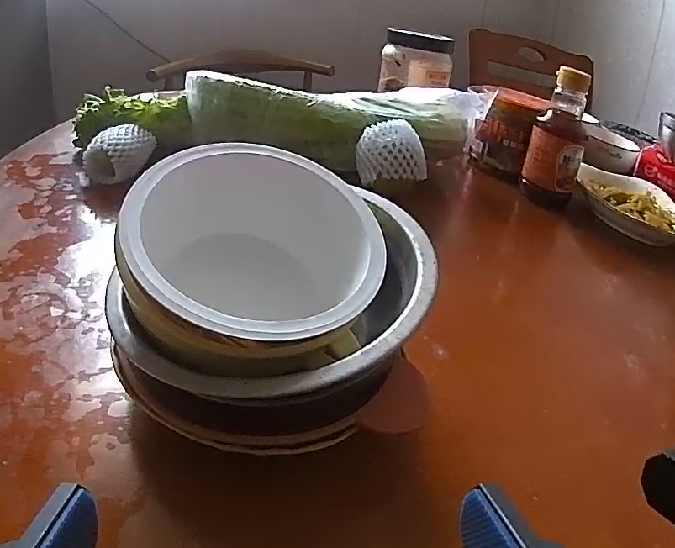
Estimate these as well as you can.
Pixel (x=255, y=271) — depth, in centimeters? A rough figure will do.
24

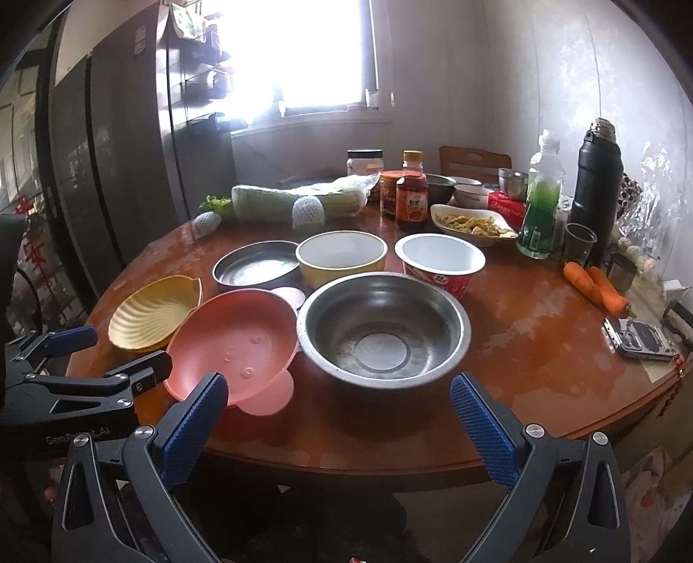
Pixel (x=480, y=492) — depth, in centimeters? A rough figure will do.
59

